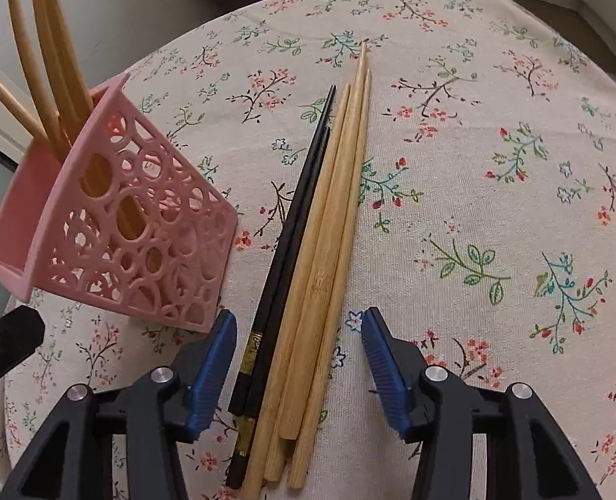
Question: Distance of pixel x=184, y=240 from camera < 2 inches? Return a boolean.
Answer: False

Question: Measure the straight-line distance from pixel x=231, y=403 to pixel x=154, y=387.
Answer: 2.5 inches.

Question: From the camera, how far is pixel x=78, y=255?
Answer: 2.9 inches.

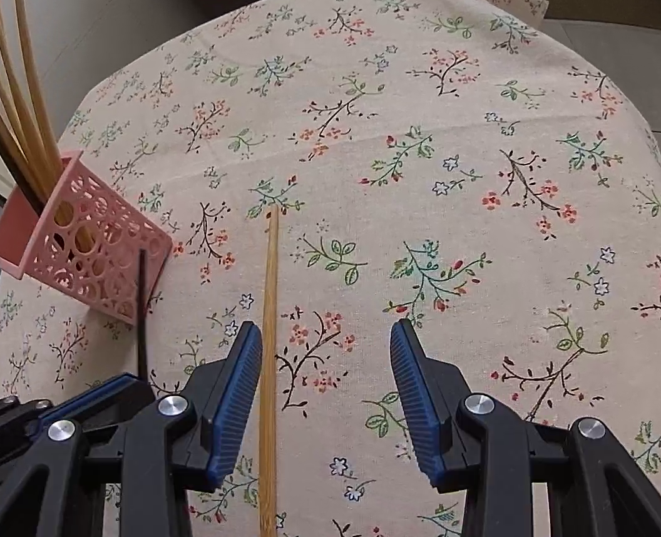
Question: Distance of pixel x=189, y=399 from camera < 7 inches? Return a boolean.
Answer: True

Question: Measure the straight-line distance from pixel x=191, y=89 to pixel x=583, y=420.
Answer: 14.8 inches.

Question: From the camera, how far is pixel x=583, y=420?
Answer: 2.8 inches.

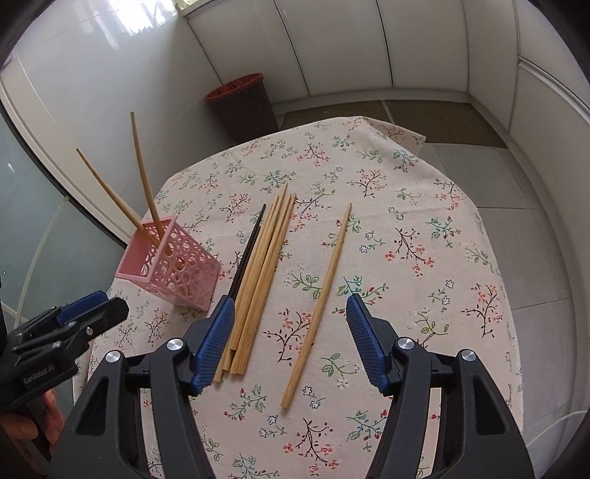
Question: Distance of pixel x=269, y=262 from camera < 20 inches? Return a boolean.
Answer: True

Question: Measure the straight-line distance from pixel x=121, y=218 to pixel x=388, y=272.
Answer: 20.6 inches.

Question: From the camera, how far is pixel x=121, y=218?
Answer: 16.0 inches.

